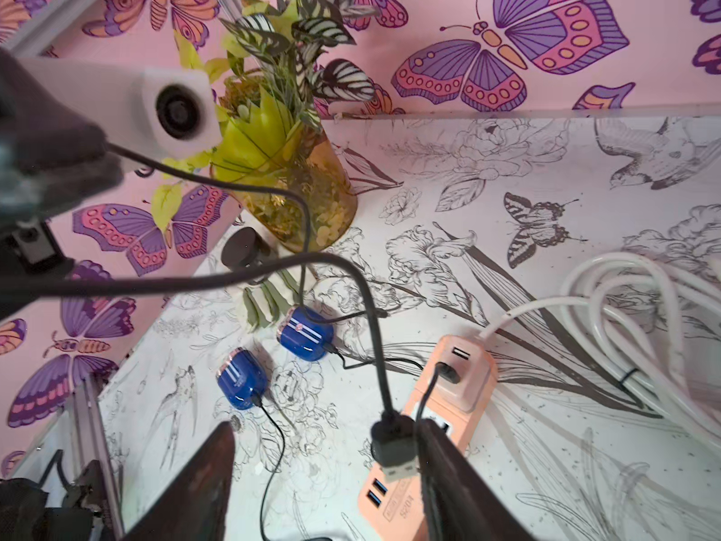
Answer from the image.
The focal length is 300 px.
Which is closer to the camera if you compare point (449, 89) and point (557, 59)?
point (557, 59)

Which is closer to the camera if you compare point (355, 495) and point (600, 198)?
point (355, 495)

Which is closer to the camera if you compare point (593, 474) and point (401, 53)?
point (593, 474)

